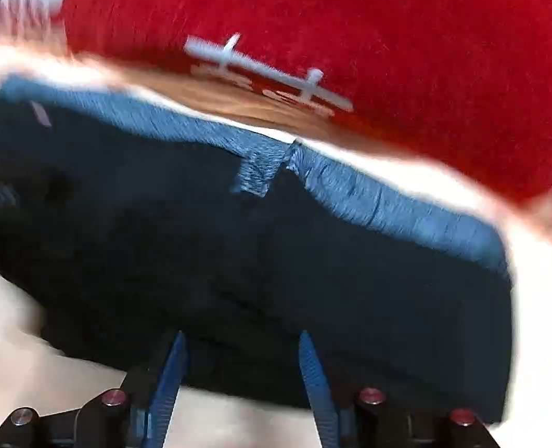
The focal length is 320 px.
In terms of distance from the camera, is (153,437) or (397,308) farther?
(397,308)

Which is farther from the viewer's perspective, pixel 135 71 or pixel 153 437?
pixel 135 71

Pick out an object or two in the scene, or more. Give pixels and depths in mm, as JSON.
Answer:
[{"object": "pants", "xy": [249, 265], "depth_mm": 211}, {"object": "red cushion", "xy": [353, 5], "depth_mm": 190}, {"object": "waistband", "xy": [379, 197], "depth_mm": 249}]

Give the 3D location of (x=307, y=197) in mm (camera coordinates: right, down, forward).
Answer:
(23, -20, 239)

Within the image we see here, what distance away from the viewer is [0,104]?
26.7cm

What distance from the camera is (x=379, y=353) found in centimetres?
19.3

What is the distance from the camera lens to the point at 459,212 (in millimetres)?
258

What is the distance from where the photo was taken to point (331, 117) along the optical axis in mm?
266

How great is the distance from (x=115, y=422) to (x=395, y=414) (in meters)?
0.071

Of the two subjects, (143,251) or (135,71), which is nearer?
(143,251)

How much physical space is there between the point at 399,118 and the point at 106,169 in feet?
0.809

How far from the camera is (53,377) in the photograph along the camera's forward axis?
155mm

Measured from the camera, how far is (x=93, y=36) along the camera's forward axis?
25.3cm

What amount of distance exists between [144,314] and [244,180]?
0.120 meters

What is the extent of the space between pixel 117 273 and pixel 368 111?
0.757ft

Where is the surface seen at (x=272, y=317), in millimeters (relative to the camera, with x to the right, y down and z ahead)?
(-2, 60, 198)

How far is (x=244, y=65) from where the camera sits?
9.84 inches

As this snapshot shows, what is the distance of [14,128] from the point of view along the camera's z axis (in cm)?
25.3
